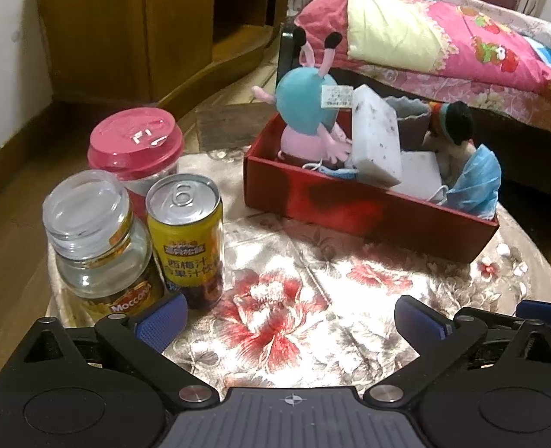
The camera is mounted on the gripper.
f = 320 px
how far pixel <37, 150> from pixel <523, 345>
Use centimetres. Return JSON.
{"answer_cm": 118.9}

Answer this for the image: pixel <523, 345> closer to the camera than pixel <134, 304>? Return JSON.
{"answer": true}

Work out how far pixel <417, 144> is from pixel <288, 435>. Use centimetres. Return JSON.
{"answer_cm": 37.8}

